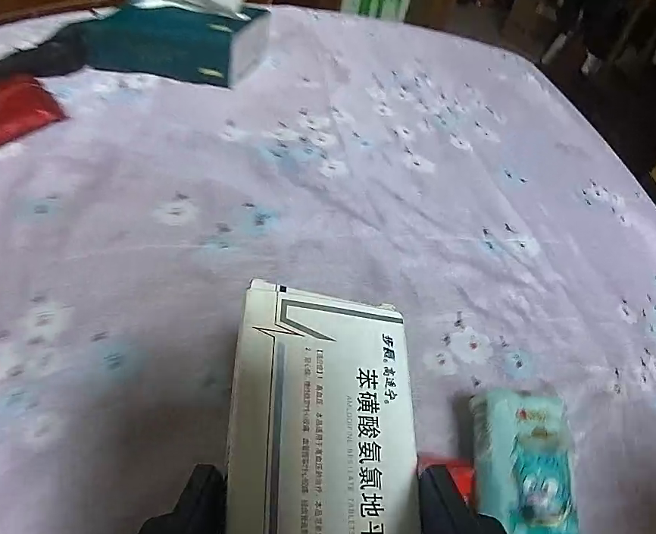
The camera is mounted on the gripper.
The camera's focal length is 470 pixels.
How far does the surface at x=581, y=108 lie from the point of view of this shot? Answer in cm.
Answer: 245.0
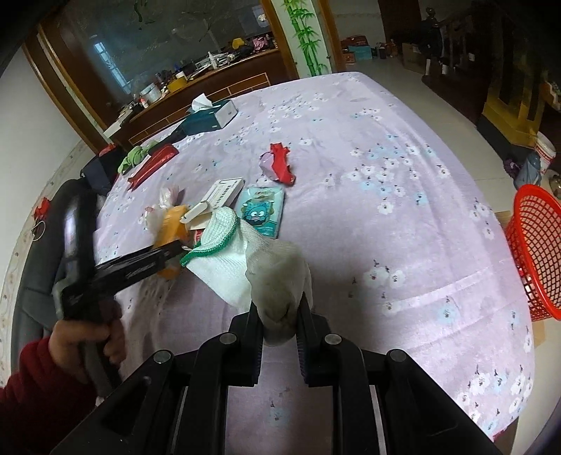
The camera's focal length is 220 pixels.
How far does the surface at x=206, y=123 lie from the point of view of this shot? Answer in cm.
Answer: 48.1
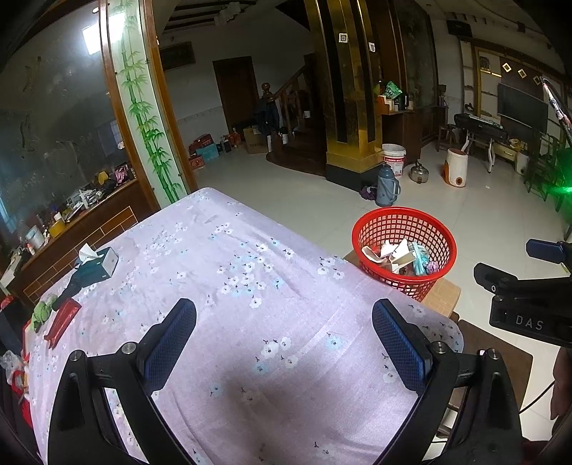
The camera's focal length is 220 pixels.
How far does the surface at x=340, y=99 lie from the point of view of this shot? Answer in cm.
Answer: 165.8
